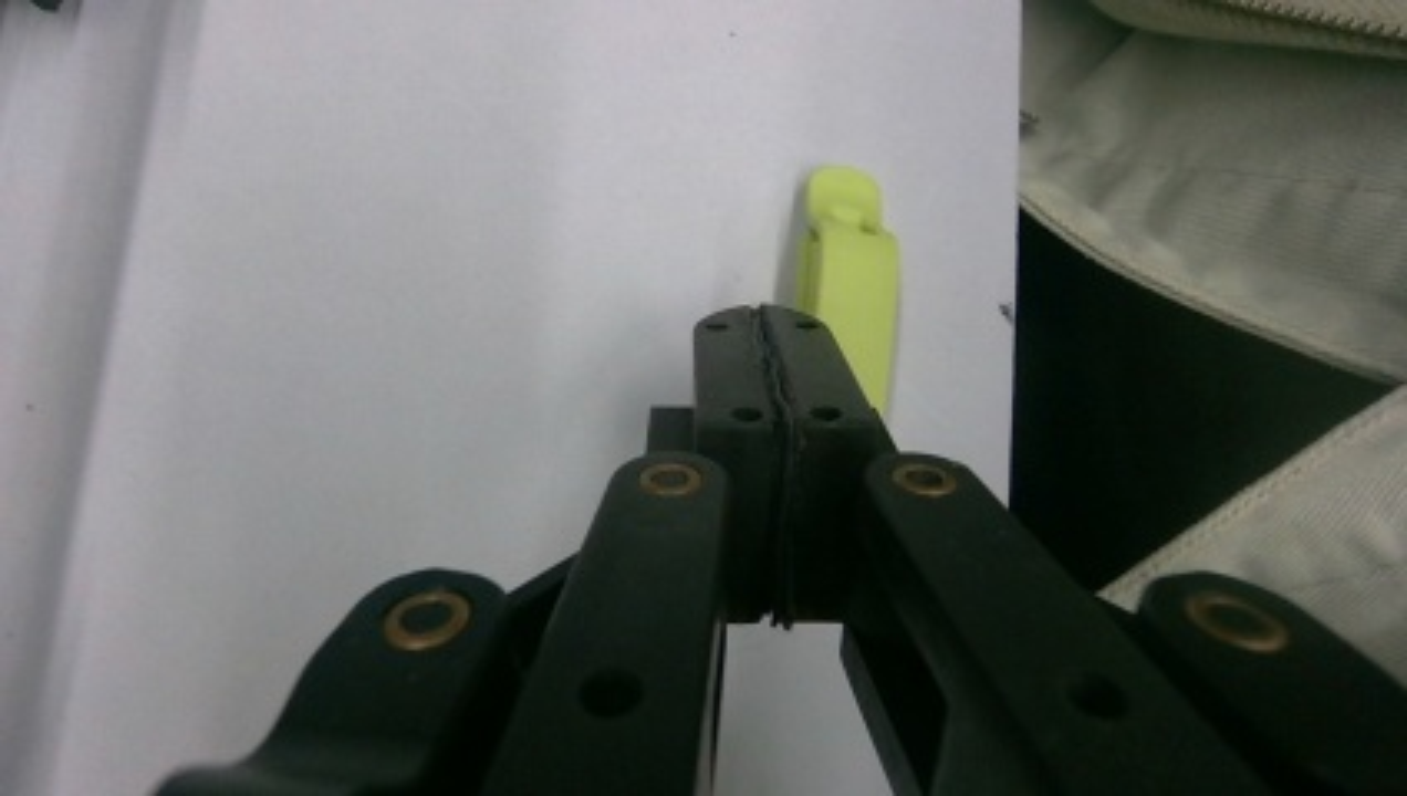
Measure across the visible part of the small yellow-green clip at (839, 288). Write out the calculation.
True size ~ 1.5 cm
Edge pixels: (801, 288), (897, 288)
Apparent size = 897 - 801 = 96 px
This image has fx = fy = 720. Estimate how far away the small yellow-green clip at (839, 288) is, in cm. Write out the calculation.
Depth = focal length * true size / apparent size = 720 * 1.5 / 96 = 11.2 cm
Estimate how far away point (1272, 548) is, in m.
0.138
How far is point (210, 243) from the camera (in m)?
0.107
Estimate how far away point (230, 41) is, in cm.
11.0
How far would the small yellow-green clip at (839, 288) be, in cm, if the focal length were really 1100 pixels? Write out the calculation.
Depth = focal length * true size / apparent size = 1100 * 1.5 / 96 = 17.2 cm
